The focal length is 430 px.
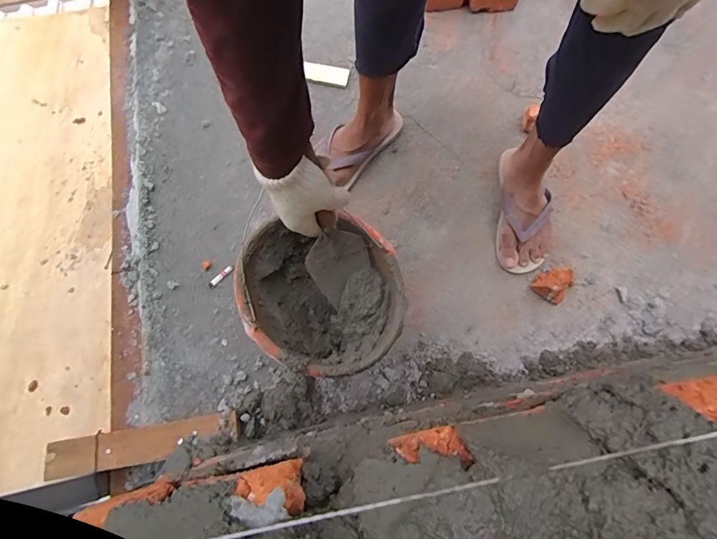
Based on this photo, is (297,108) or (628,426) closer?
(628,426)

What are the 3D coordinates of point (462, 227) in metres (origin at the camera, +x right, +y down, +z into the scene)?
(0.197, -0.079, 0.821)

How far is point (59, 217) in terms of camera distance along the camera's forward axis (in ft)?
6.08

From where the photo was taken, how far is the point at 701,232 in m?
0.82

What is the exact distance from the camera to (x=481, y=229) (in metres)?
0.82

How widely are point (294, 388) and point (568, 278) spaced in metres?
0.50

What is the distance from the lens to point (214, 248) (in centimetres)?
79.7

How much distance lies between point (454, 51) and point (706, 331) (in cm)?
73.5

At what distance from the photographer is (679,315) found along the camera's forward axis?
30.33 inches

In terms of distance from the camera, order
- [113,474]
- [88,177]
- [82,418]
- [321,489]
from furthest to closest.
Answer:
[88,177], [82,418], [113,474], [321,489]

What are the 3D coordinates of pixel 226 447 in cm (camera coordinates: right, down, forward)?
(-19.7, 26.7, 65.1)

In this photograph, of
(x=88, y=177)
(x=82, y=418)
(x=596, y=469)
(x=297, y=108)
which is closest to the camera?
(x=596, y=469)

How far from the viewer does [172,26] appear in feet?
3.17

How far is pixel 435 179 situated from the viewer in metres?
0.86

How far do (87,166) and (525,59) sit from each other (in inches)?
74.72

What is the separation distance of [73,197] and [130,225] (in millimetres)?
1396

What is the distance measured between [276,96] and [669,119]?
0.89m

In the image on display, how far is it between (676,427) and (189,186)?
82.6cm

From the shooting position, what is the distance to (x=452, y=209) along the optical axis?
836mm

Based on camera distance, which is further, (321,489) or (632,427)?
(321,489)

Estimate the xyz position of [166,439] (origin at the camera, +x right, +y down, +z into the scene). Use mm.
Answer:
(-293, 260, 663)

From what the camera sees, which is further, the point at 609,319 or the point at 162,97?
the point at 162,97

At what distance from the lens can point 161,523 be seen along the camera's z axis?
0.20 meters
